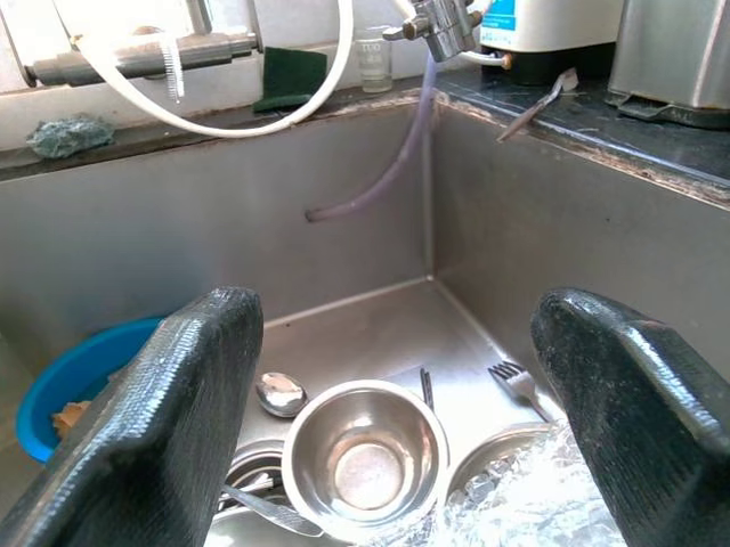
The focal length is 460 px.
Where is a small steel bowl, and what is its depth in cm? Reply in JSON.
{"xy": [366, 449], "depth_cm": 39.2}
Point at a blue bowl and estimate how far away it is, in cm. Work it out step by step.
Position in the image: (76, 375)
Opposite edges: (21, 444), (120, 326)
Size in the image = sqrt((120 - 21)^2 + (444 - 326)^2) = 154 px
Real size ≈ 13.4 cm
Distance = focal length * real size / size in the image = 460 * 13.4 / 154 = 40.0 cm
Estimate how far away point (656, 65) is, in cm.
29.9
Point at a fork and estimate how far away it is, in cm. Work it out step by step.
Position in the image: (516, 381)
Opposite edges: (499, 364), (555, 419)
Size in the image = sqrt((555 - 499)^2 + (419 - 364)^2) = 78 px
Real size ≈ 7.0 cm
Distance = focal length * real size / size in the image = 460 * 7.0 / 78 = 41.3 cm
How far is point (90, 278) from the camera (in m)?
0.45
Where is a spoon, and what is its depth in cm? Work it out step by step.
Position in the image: (282, 396)
Opposite edges: (265, 409), (295, 379)
Size in the image = sqrt((295 - 265)^2 + (409 - 379)^2) = 42 px
Real size ≈ 3.9 cm
Distance = focal length * real size / size in the image = 460 * 3.9 / 42 = 42.7 cm
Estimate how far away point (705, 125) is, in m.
0.28
